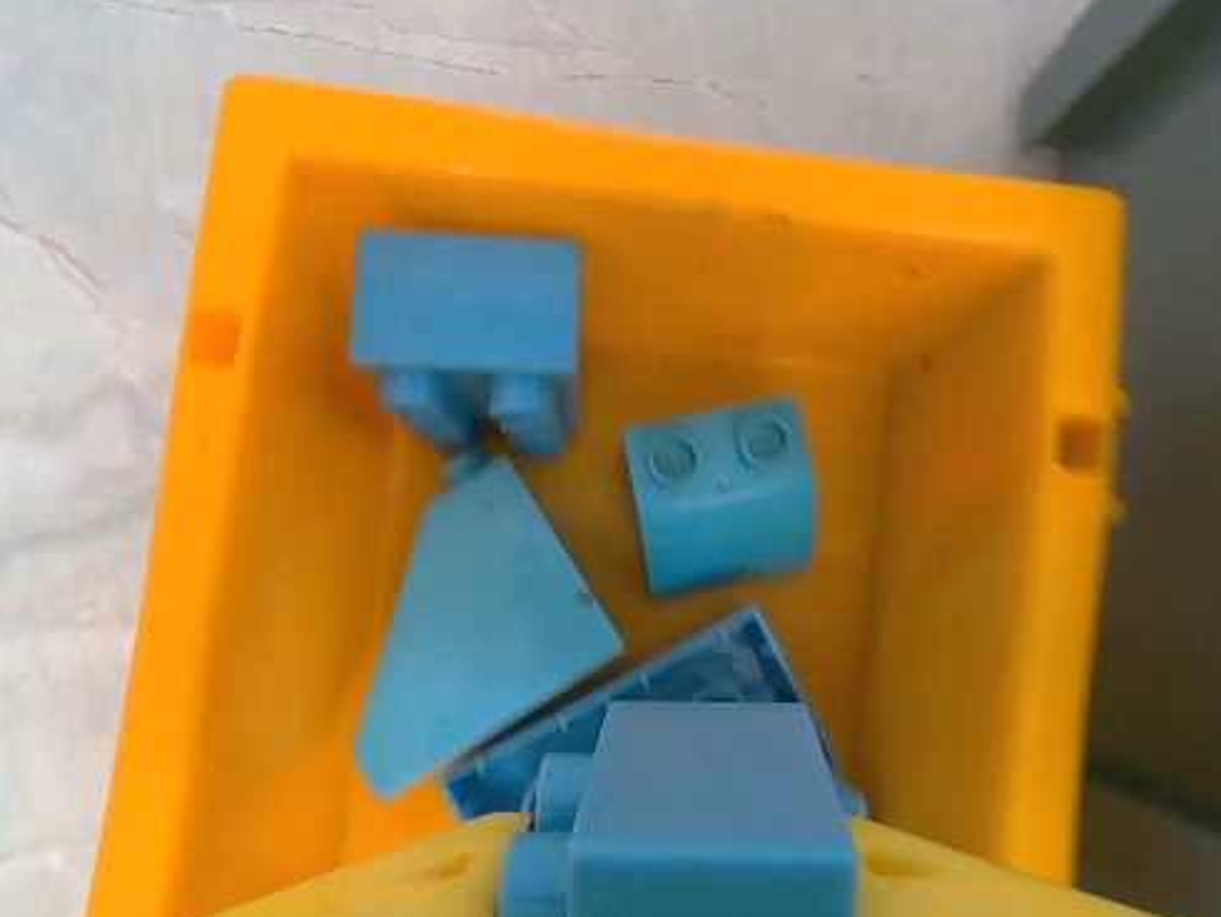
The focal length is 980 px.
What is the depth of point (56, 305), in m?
0.20
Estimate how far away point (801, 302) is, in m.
0.16
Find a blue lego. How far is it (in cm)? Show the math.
Location: (726, 482)
Endpoints: (638, 512), (814, 478)
Size in the image = sqrt((814 - 638)^2 + (512 - 478)^2) = 179 px
True size ≈ 3.1 cm
Distance from the camera = focal length * true size / size in the image = 980 * 3.1 / 179 = 17.0 cm
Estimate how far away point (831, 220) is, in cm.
12.8
